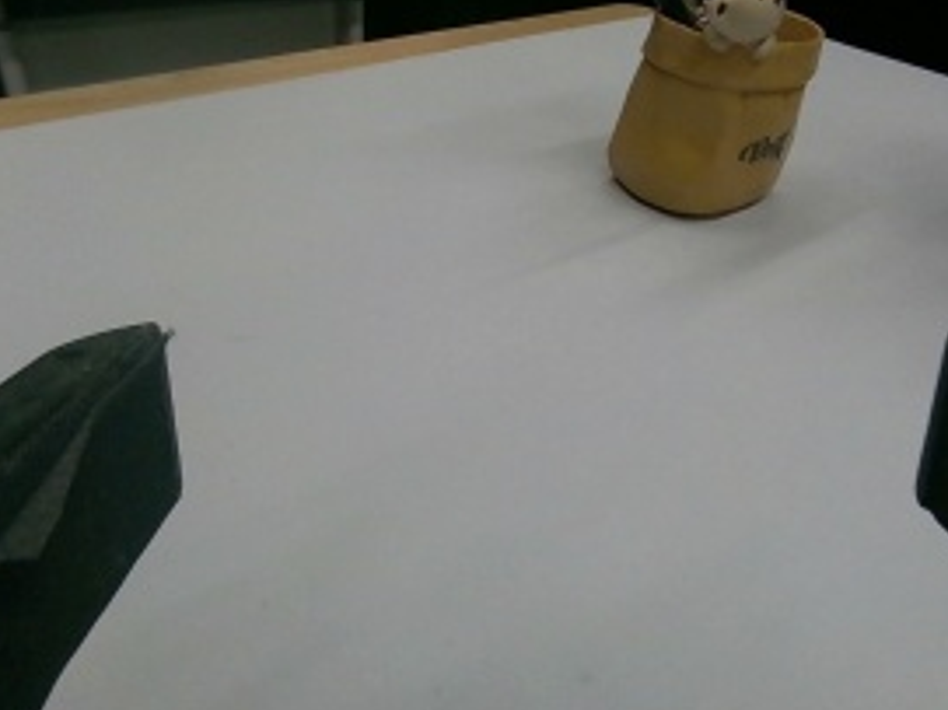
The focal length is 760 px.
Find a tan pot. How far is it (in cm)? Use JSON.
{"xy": [704, 127], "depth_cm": 31.8}
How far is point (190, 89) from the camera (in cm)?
43.9
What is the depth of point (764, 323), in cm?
28.2
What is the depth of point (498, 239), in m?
0.32
